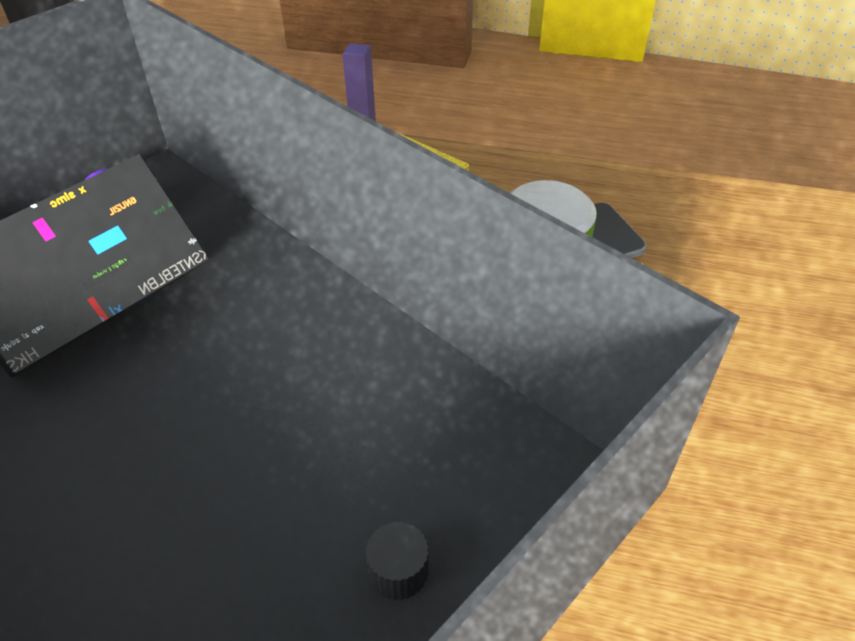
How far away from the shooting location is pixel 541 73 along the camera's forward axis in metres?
2.70

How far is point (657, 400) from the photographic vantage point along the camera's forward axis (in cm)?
34.4

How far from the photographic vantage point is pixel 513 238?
46.5cm

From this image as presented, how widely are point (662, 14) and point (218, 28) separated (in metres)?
1.71

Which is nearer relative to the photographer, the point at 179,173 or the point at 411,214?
the point at 411,214

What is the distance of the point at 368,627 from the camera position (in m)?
0.44

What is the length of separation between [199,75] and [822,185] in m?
2.11

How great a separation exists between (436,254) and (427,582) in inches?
8.81

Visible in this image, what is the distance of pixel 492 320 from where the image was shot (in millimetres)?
531

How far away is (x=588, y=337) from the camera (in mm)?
466

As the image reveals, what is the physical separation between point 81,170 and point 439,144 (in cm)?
35.9

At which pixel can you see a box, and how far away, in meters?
(87,260), 0.549 meters

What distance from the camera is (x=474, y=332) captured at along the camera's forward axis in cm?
55.7

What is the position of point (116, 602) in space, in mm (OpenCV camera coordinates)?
(-189, 171, 451)

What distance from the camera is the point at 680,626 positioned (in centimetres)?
44.1

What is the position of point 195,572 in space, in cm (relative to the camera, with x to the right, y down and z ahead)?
(-14.5, 15.7, 46.3)

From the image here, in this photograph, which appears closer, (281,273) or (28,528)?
(28,528)

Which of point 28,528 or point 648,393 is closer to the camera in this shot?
point 648,393
